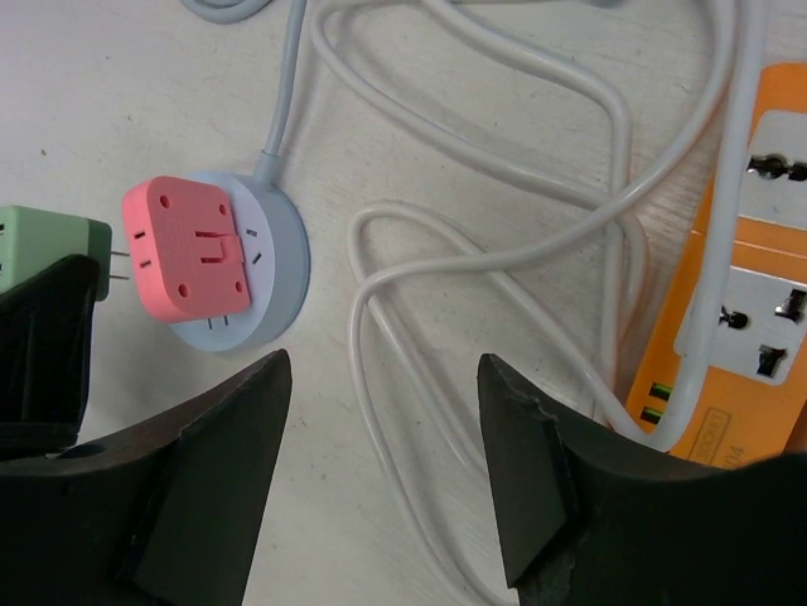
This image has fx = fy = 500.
Question: When swapping the orange plastic power strip at (747, 415) and the plug at (38, 239), which object travels toward the right of the frame: the plug at (38, 239) or the orange plastic power strip at (747, 415)?
A. the plug
B. the orange plastic power strip
Answer: A

Question: If a wipe transition reveals the image starting from the left edge, is the gripper revealed before or after the plug at (38, 239)?
A. after
B. before
Answer: A

Question: If the orange plastic power strip at (747, 415) were slid left in the camera's view with the gripper held still, would the two get closer?
A. yes
B. no
Answer: A

